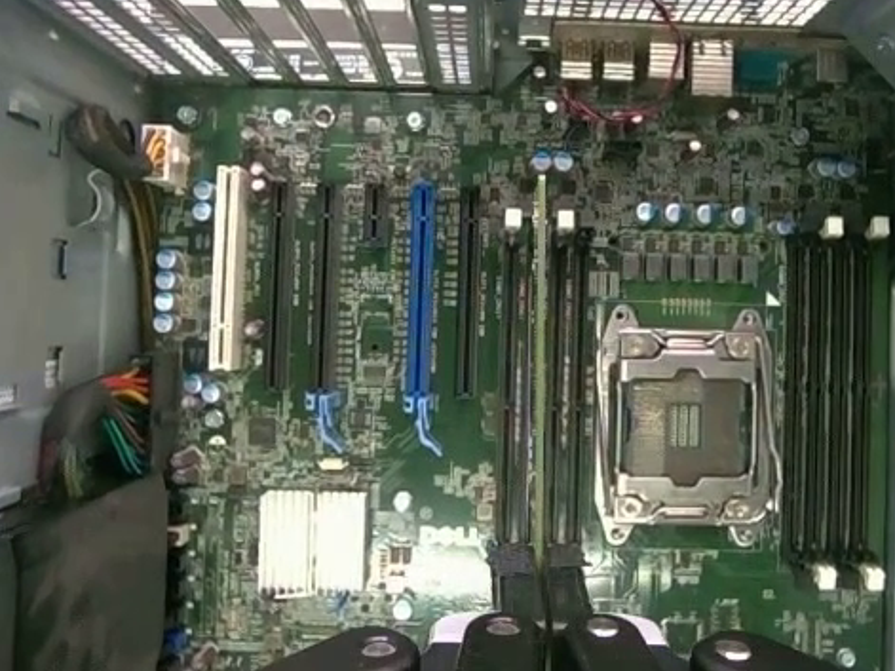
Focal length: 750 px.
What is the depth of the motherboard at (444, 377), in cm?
32.6
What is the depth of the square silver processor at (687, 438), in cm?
32.0
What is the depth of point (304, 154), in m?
0.33
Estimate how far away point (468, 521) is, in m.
0.32
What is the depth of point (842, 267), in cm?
32.7
